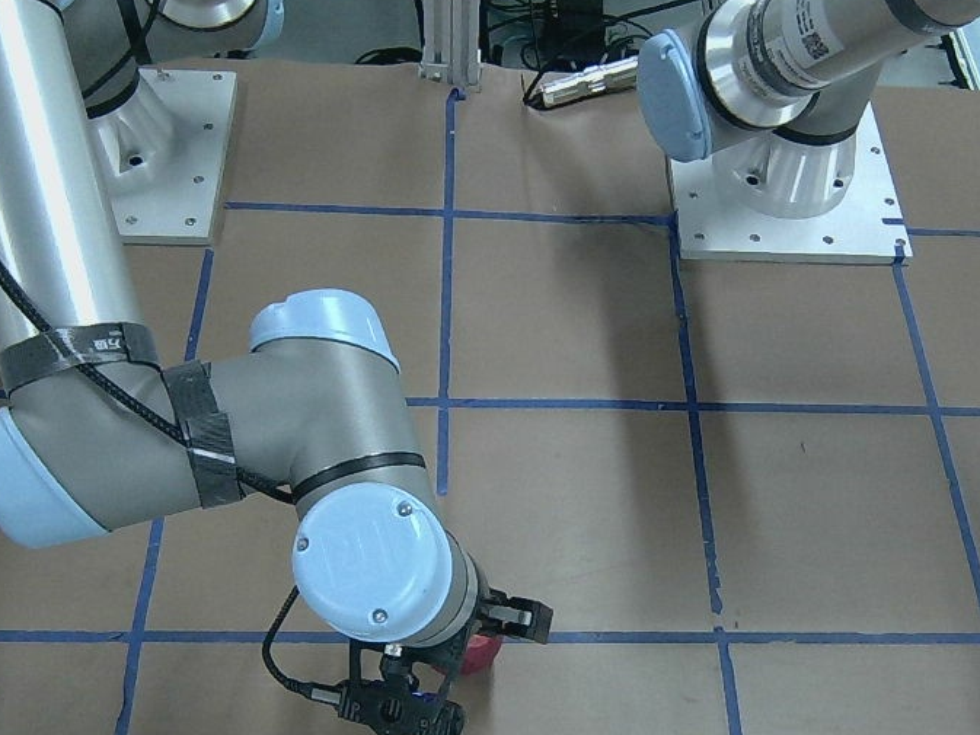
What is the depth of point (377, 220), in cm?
108.7
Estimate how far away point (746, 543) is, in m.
0.909
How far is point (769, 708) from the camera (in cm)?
83.4
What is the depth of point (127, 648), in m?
0.833
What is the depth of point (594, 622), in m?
0.864
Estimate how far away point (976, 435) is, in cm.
98.2
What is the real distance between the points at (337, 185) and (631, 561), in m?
0.532
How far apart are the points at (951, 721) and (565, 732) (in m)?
0.319
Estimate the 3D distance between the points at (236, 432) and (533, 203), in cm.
65.8
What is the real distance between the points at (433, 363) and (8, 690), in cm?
46.8
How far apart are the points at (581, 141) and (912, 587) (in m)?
0.606
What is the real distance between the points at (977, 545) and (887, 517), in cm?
8.1
